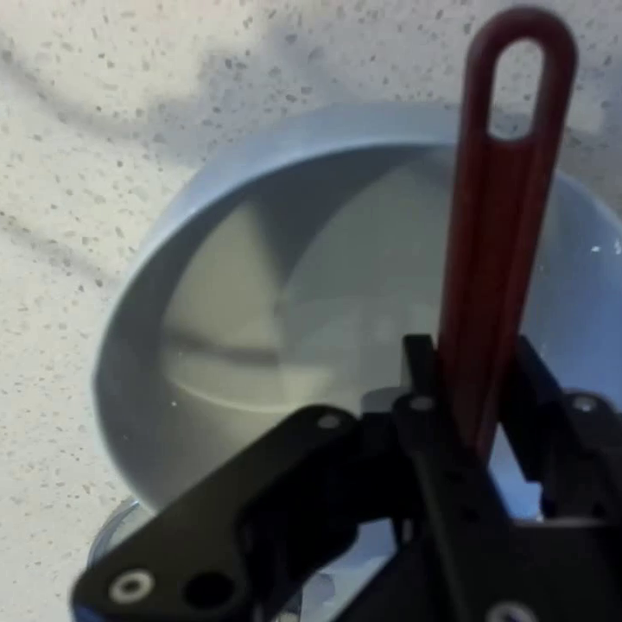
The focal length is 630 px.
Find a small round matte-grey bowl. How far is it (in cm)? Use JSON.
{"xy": [344, 277], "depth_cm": 24.5}
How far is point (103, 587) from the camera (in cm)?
8.2
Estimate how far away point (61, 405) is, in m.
0.268
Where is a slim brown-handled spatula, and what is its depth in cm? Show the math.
Position in the image: (497, 242)
Edge pixels: (450, 220), (539, 238)
Size in pixels = sqrt((539 - 450)^2 + (238 - 220)^2) = 91 px
Real size: about 2.0 cm
Distance from the camera = focal length * real size / size in pixels = 630 * 2.0 / 91 = 13.8 cm
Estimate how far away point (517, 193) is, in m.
0.131
